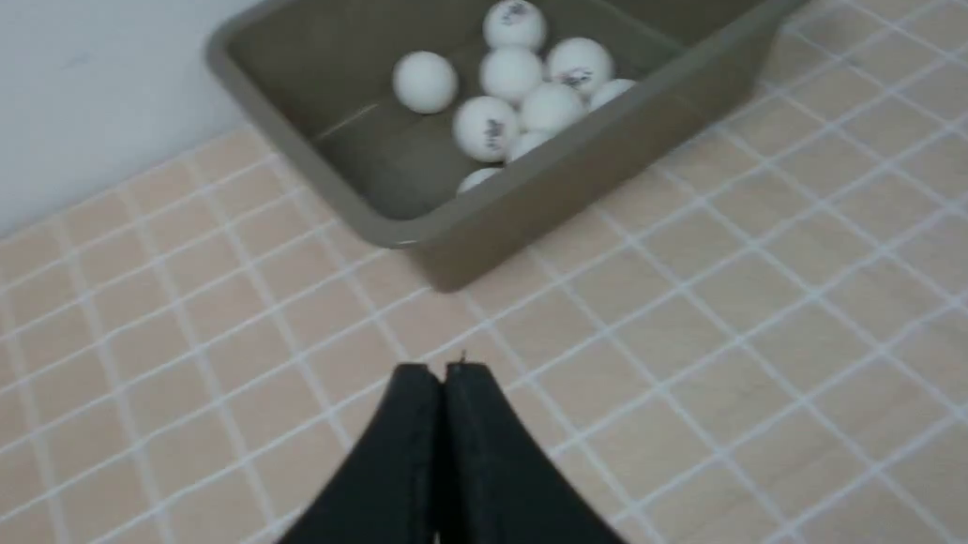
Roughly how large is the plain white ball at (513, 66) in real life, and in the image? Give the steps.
Actual size ≈ 3.5 cm
Edges: (501, 99), (521, 48)
Size in pixels = √((521 - 501)² + (99 - 48)²) = 55 px
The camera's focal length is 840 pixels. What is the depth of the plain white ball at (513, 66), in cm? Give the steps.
Distance = focal length · actual size / size in pixels = 840 · 3.5 / 55 = 53.5 cm
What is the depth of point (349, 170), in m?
0.54
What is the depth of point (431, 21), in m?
0.56
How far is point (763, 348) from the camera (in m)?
0.41
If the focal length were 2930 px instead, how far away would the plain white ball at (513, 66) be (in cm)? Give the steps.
Distance = focal length · actual size / size in pixels = 2930 · 3.5 / 55 = 186.5 cm
